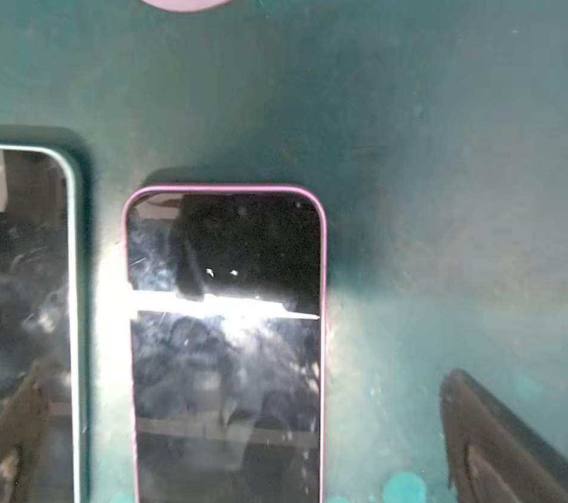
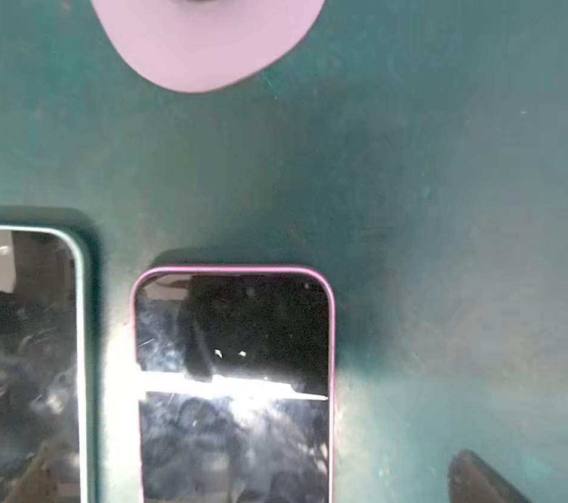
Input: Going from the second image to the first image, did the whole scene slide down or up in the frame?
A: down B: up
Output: B
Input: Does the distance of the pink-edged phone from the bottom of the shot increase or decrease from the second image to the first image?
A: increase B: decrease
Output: A
